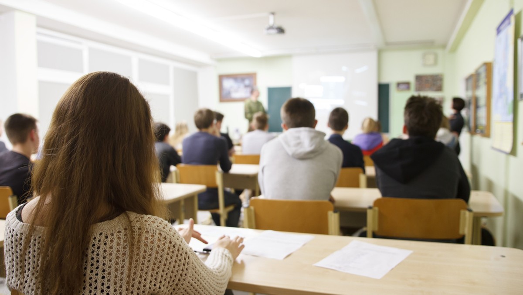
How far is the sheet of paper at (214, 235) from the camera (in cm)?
171.8
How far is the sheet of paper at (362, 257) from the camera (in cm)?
134.7
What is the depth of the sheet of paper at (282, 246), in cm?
153.2
